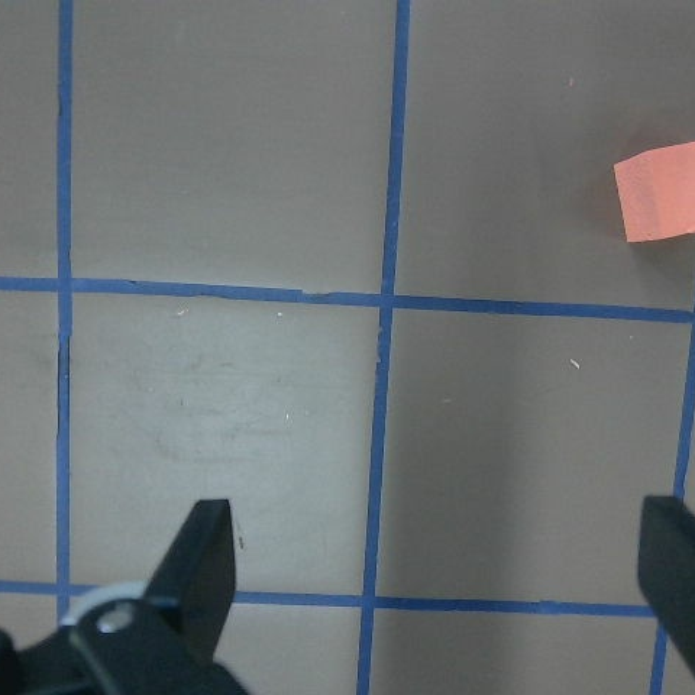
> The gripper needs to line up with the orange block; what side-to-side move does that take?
Right by 17.5 centimeters.
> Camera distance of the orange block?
Roughly 44.8 centimeters.
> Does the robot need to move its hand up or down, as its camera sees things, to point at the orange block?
Up.
